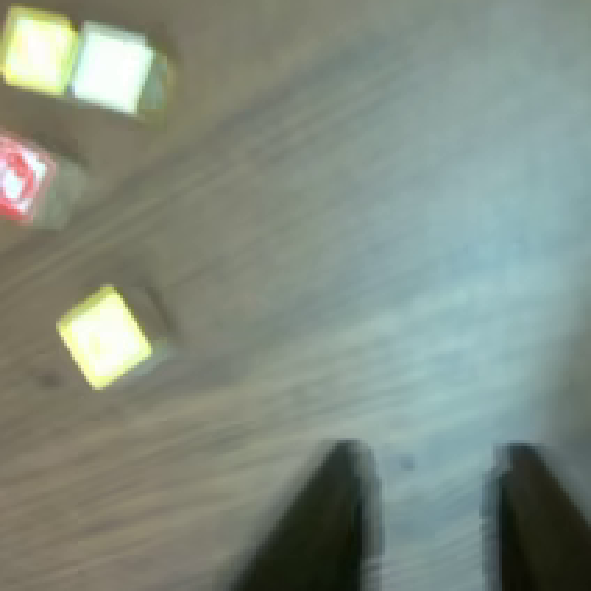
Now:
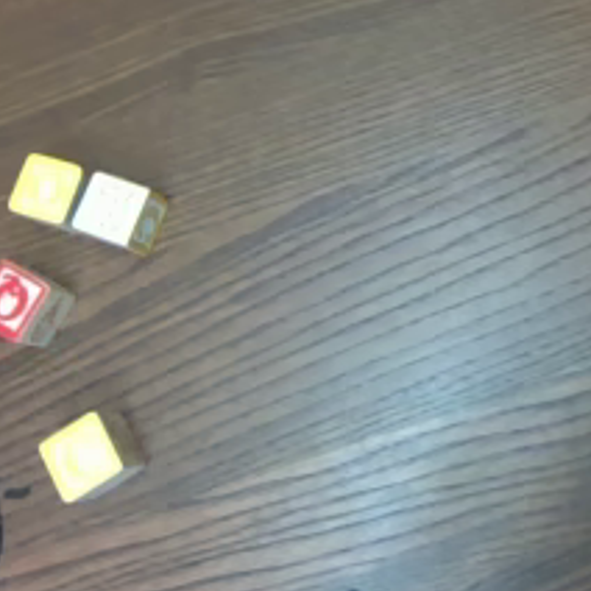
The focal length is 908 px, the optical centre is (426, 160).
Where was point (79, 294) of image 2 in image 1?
[91, 170]
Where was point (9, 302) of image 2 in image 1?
[16, 183]
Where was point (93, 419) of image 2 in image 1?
[115, 301]
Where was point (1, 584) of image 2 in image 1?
[42, 473]
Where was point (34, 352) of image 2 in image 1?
[51, 235]
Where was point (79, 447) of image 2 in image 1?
[103, 331]
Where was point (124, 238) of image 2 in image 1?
[131, 105]
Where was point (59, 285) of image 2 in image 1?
[68, 162]
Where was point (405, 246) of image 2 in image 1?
[443, 94]
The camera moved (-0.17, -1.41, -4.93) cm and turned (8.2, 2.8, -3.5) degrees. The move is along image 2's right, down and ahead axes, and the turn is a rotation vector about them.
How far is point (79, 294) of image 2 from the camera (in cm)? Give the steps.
In image 1: (91, 170)
Lens distortion: small
Corrected for the turn = (91, 170) rotated by (-8.2, -2.8, 3.5) degrees = (32, 280)
Shift in x = 32 − 79 = -47 px
Pixels from centre = 32 − 426 = -394 px
Depth = (focal length × move right − pixels from centre × move ahead) ÷ shift = (908 × (-0.17) − (-394) × (-4.93)) ÷ (-47) = (-154.36 − 1942.42) ÷ (-47) = -2096.78 ÷ (-47) = 44.6 cm
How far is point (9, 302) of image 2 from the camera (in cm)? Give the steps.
In image 1: (16, 183)
Lens distortion: small
Corrected for the turn = (16, 183) rotated by (-8.2, -2.8, 3.5) degrees = (-49, 289)
Shift in x = -49 − 9 = -58 px
Pixels from centre = -49 − 426 = -475 px
Depth = (focal length × move right − pixels from centre × move ahead) ÷ shift = (908 × (-0.17) − (-475) × (-4.93)) ÷ (-58) = (-154.36 − 2341.75) ÷ (-58) = -2496.11 ÷ (-58) = 43.0 cm
